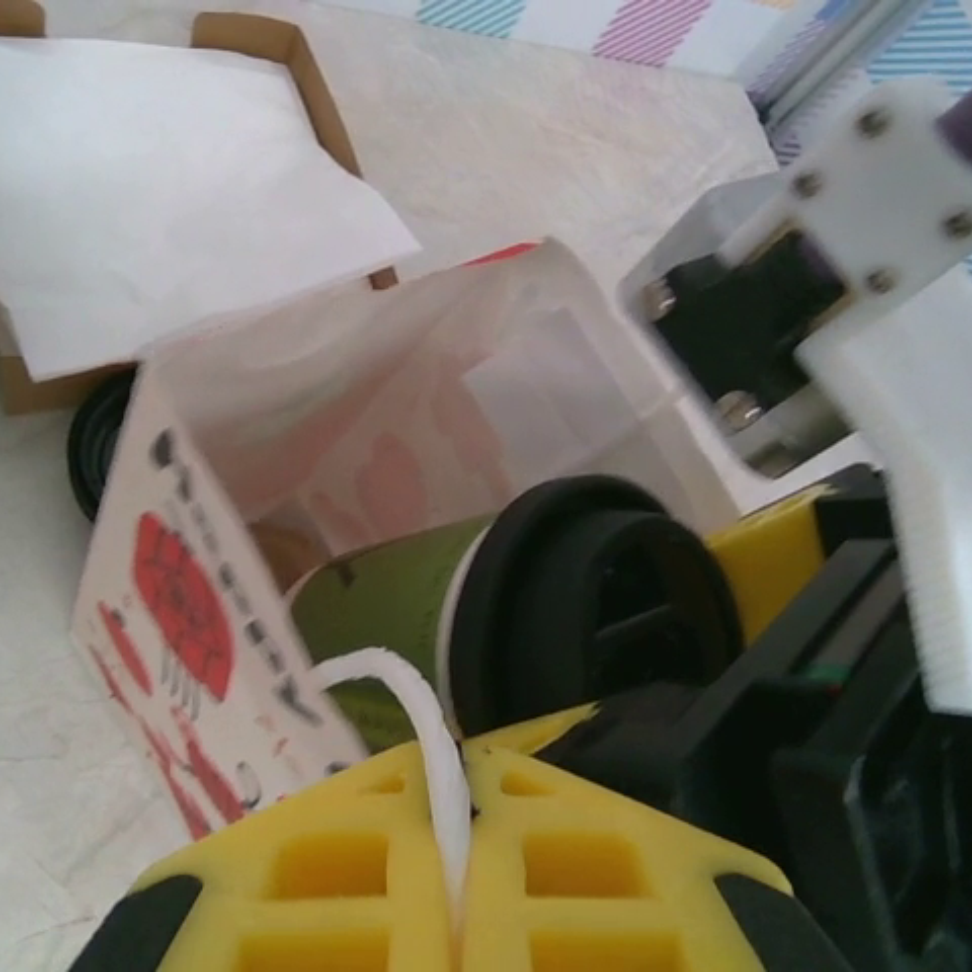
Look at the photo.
Operator: Work out how far left or right the takeout coffee at (x=568, y=608) is from the claw. Reply in plain English.
Robot: Roughly 22 millimetres to the right for the takeout coffee at (x=568, y=608).
Operator: How far ahead, along the approach direction, is the takeout coffee at (x=568, y=608) from the gripper fingers? Reply in plain English.
Robot: Still 59 millimetres.
